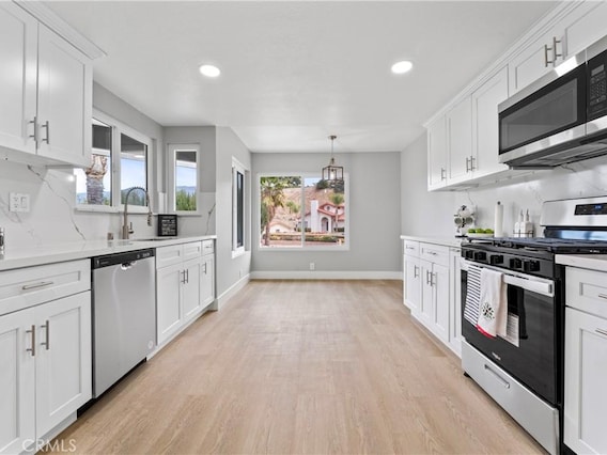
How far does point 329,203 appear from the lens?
6.43 metres

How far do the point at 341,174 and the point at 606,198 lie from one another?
14.6 feet

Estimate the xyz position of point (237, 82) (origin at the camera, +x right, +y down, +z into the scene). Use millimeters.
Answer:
(-594, -1312, 2932)

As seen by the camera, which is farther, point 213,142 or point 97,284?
point 213,142

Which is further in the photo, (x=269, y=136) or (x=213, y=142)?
(x=269, y=136)

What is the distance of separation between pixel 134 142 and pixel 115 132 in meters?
0.41

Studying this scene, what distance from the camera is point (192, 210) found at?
13.9ft

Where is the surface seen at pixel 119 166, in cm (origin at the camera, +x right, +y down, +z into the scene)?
(-187, -62, 331)

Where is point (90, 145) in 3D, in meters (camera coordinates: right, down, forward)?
(-1.53, -0.59, 2.34)

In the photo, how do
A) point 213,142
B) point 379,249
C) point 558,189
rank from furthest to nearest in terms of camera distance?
1. point 379,249
2. point 213,142
3. point 558,189

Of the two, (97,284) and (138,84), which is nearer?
(97,284)

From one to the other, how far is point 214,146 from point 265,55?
2.04 m

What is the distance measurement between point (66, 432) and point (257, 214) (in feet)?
15.8

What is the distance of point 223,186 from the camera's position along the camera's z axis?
4.45m

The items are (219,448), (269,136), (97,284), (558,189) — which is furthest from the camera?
(269,136)

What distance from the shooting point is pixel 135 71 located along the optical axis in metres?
2.70

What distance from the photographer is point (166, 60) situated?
99.7 inches

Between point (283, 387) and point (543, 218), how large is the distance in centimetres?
219

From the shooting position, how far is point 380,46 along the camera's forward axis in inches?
90.9

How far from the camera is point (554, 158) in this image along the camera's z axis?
206cm

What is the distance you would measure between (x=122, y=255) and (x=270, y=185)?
173 inches

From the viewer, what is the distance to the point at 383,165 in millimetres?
6304

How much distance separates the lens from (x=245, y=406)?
1941mm
